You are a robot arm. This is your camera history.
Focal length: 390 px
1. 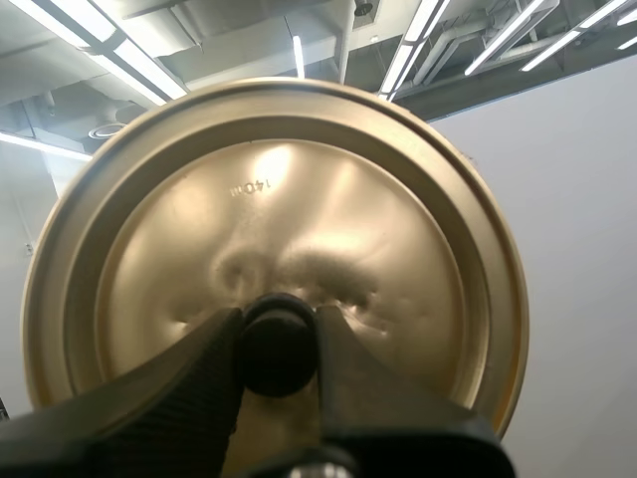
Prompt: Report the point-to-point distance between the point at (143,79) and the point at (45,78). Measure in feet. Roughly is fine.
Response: About 2 feet, straight-line.

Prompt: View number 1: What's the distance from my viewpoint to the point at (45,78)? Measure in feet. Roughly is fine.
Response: The point at (45,78) sits about 8 feet away.

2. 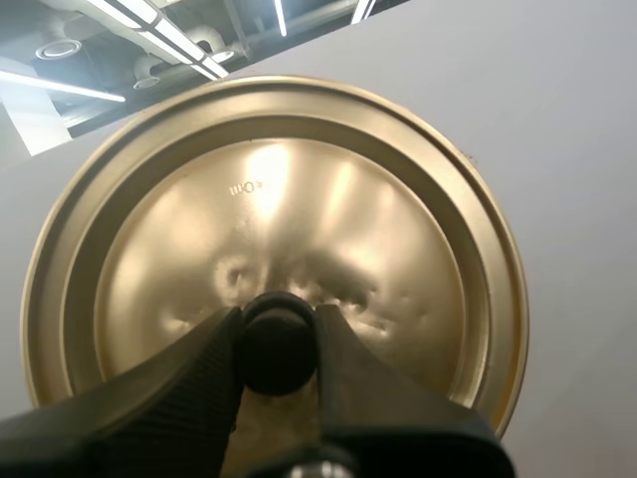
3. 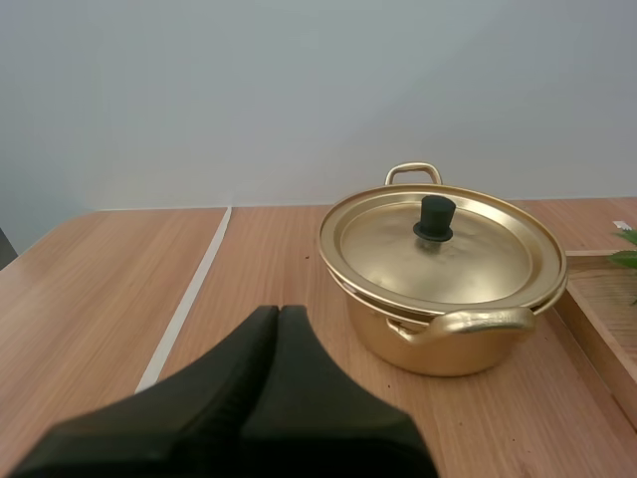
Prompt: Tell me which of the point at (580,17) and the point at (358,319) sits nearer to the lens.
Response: the point at (358,319)

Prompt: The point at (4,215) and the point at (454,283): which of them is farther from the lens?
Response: I think the point at (4,215).

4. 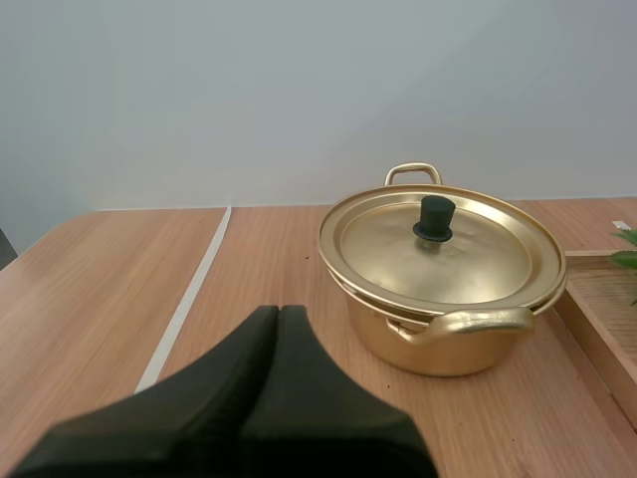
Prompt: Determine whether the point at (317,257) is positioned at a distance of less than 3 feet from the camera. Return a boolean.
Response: true

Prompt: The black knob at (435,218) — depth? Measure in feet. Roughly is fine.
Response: About 1 foot.

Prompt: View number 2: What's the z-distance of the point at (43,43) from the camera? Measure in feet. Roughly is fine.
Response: I'd say 9 feet.

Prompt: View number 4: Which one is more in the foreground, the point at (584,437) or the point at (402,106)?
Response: Going with the point at (584,437).

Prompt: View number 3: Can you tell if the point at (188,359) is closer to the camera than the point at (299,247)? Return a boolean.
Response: true

